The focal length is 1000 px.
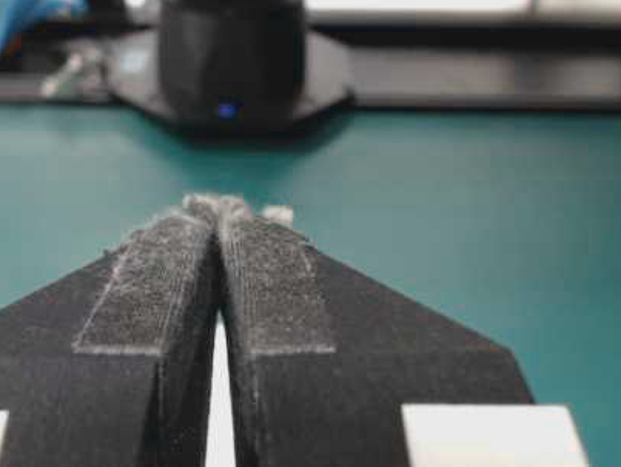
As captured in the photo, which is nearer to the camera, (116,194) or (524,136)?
(116,194)

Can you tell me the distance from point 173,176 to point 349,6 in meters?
0.432

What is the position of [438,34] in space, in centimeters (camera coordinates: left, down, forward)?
(-12.2, -19.0, 96.1)

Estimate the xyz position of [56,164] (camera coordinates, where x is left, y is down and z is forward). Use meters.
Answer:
(0.186, -0.051, 0.722)

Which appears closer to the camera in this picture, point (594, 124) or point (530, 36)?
point (594, 124)

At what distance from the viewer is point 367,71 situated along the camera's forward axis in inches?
35.19

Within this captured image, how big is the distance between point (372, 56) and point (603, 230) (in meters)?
0.304

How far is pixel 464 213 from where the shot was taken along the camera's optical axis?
0.710 m

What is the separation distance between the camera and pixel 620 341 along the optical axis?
605 millimetres

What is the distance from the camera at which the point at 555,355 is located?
0.590 meters

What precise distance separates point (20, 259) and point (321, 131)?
0.275 meters

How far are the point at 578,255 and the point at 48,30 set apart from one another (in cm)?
48.7

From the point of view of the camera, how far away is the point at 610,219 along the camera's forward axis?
2.357 ft

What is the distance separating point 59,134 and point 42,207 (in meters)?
0.101

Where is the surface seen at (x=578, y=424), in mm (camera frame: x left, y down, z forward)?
(-141, 101, 544)

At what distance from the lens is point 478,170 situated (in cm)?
76.1

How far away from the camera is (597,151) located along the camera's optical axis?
801mm

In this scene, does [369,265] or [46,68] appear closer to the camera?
[369,265]

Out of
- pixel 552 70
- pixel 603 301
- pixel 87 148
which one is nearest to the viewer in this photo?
pixel 603 301

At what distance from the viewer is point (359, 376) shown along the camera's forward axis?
8.3 centimetres

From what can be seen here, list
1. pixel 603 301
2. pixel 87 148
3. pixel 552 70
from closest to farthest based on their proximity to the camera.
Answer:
pixel 603 301 < pixel 87 148 < pixel 552 70

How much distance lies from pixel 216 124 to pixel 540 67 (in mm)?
342

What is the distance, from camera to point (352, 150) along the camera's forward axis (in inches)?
30.48
